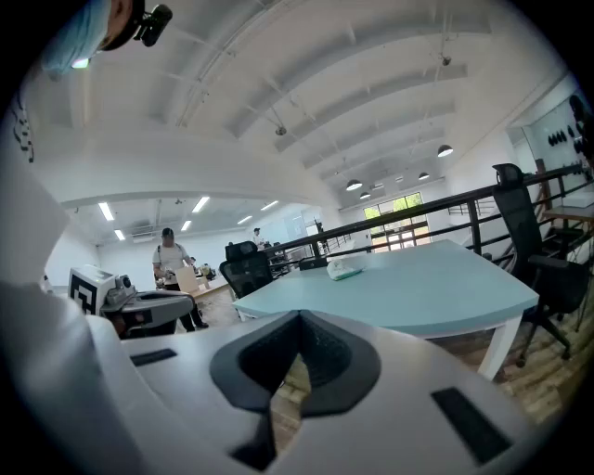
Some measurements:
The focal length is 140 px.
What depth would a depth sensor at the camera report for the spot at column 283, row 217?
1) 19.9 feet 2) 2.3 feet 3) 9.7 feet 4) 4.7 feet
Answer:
1
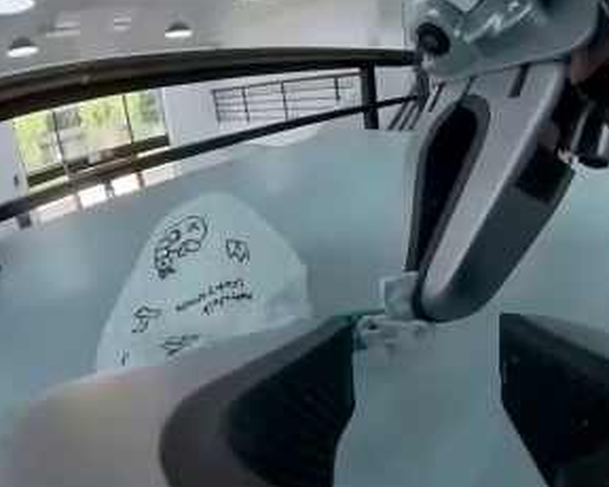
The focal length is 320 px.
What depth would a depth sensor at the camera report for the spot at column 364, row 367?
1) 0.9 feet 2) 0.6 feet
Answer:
2
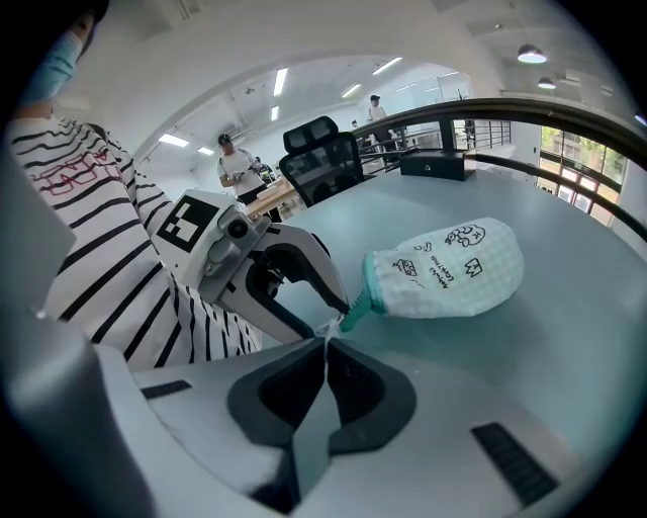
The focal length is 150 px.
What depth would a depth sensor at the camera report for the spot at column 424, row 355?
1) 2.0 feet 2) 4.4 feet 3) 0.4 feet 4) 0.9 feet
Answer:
3
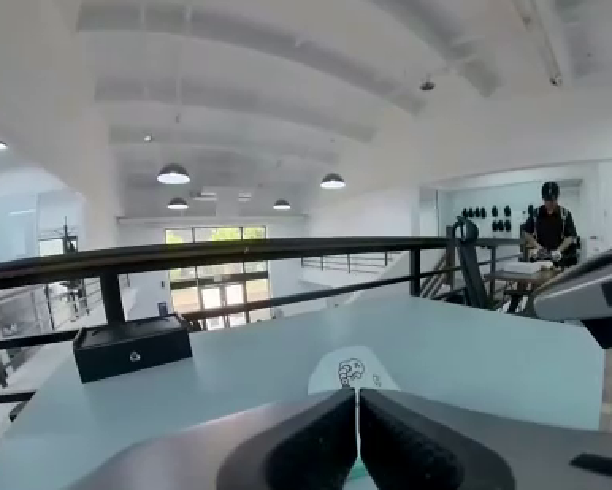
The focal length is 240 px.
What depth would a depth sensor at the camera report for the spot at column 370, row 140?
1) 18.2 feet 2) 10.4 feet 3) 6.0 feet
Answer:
1
